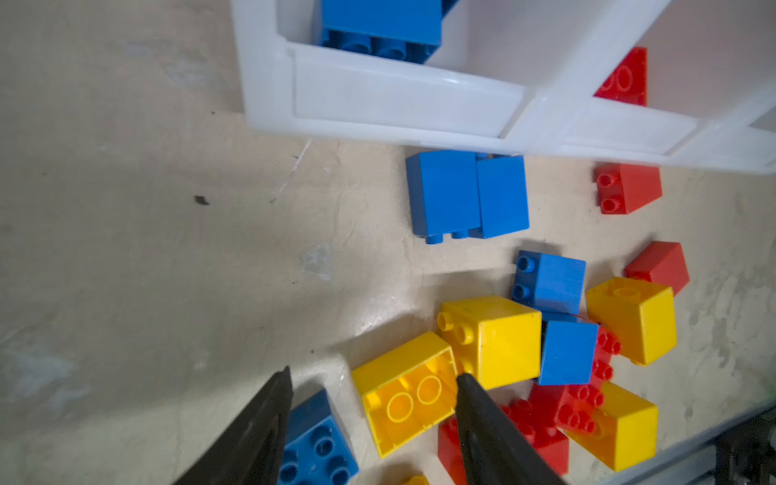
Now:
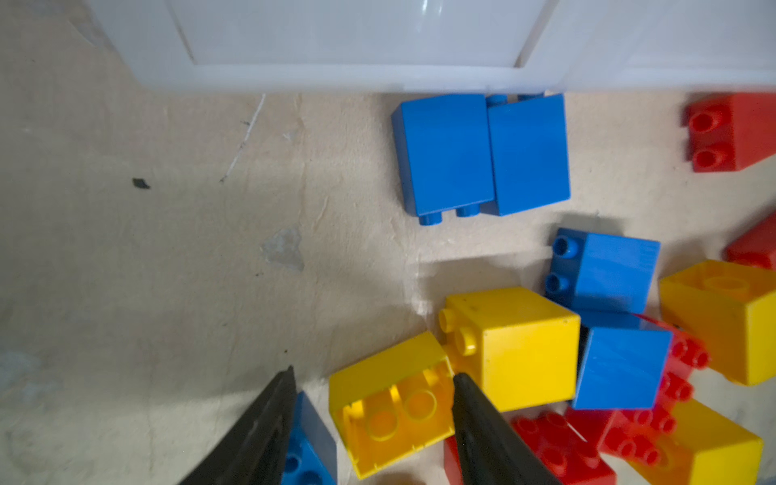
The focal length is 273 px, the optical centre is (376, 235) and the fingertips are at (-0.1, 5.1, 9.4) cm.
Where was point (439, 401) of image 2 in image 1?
[443, 385]
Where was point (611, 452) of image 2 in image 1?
[563, 425]
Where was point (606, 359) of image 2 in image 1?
[558, 345]
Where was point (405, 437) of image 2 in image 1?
[417, 418]
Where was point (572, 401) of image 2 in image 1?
[538, 378]
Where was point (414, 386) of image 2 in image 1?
[422, 374]
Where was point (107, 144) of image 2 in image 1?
[176, 165]
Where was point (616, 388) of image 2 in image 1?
[565, 368]
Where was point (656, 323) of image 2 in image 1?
[587, 320]
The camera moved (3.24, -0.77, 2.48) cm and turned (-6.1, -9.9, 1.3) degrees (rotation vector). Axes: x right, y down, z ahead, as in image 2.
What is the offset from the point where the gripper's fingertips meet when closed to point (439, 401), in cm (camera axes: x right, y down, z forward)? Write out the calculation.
In image 1: (443, 385)
Lens distortion: small
Without the rotation = (443, 385) rotated by (6.1, 9.9, -1.3) degrees = (494, 355)
Disparity in x = 494 - 439 = 55 px
Pixels from centre = 494 - 376 = 118 px
Depth = (focal length * move right - pixels from centre * move ahead) / disparity = (273 * 3.24 - 118 * 2.48) / 55 = (884.52 - 292.64) / 55 = 591.88 / 55 = 10.8 cm
Right of the camera: about 2.5 cm
Down from the camera: about 6.2 cm
From the fingertips = (right, down, depth) - fingertips = (2.5, 6.2, 10.8) - (-0.1, 5.1, 9.4) = (2.6, 1.1, 1.4) cm
If I closed now, would that point be between the fingertips? maybe
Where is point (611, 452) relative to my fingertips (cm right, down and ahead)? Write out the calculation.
In image 1: (563, 425)
Lens distortion: small
Without the rotation = (563, 425) rotated by (6.1, 9.9, -1.3) degrees = (630, 403)
Disparity in y = 403 - 452 = -49 px
Pixels from centre = 403 - 235 = 168 px
Depth = (focal length * move down - pixels from centre * move ahead) / disparity = (273 * (-0.77) - 168 * 2.48) / (-49) = (-210.21 - 416.64) / (-49) = -626.85 / (-49) = 12.8 cm
Right of the camera: about 11.1 cm
Down from the camera: about 9.5 cm
From the fingertips = (right, down, depth) - fingertips = (11.1, 9.5, 12.8) - (-0.1, 5.1, 9.4) = (11.2, 4.4, 3.4) cm
If I closed now, would that point be between the fingertips? no
